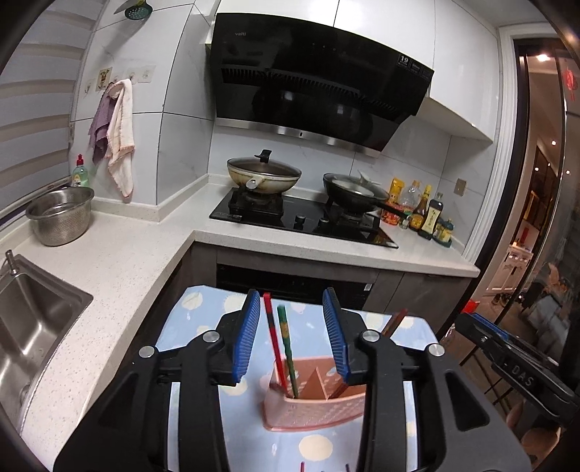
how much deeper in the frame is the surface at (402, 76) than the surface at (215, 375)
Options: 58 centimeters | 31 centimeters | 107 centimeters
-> 58 centimeters
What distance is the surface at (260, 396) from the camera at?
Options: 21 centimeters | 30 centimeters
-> 30 centimeters
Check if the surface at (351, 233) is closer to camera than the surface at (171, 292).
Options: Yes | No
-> No
